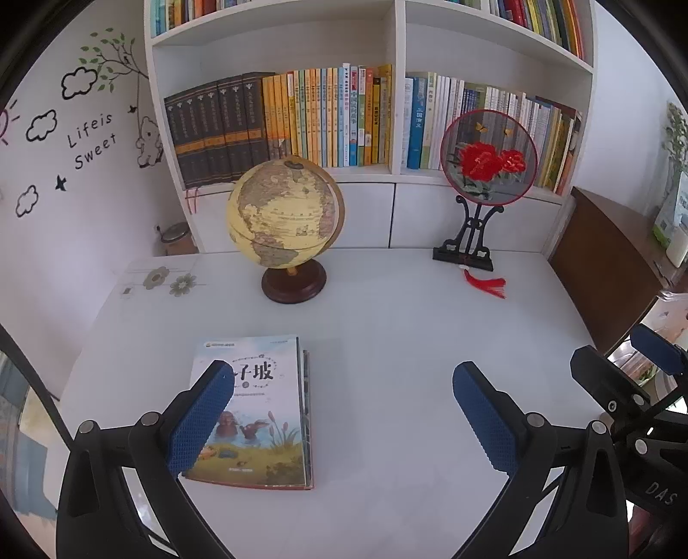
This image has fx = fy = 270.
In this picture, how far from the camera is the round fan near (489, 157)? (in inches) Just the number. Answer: 16.3
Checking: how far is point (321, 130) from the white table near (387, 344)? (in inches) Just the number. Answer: 17.4
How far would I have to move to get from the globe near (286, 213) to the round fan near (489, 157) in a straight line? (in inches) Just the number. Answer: 15.7
